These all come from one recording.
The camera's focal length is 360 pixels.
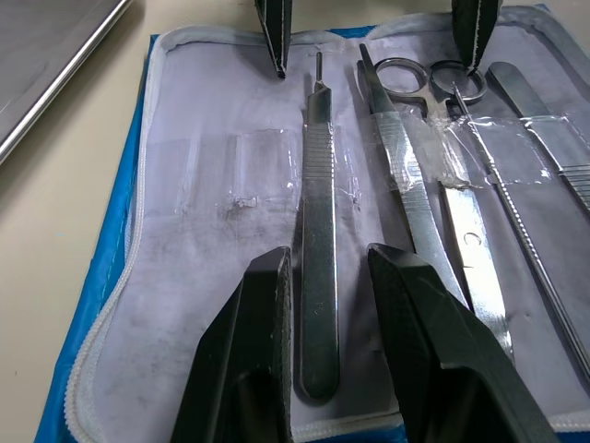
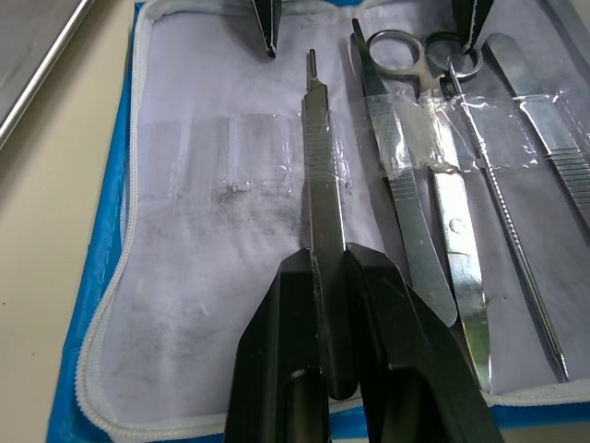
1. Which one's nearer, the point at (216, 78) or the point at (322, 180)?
The point at (322, 180)
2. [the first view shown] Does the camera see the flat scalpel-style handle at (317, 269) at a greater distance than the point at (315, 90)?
No
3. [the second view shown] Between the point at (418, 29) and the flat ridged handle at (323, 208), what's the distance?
Roughly 9.0 centimetres
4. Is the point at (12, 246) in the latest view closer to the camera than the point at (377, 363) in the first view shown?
No
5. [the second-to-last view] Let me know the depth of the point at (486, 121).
Roughly 12.5 centimetres
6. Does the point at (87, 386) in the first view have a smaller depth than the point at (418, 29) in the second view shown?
Yes
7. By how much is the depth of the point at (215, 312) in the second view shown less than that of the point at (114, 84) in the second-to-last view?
5.5 centimetres
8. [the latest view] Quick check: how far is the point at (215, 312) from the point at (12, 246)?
Roughly 7.5 centimetres
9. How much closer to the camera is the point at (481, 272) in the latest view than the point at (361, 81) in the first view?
4.1 centimetres
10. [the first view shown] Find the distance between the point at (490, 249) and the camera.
Roughly 10.0 centimetres
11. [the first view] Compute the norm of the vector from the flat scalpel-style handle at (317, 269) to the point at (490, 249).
Roughly 4.8 centimetres
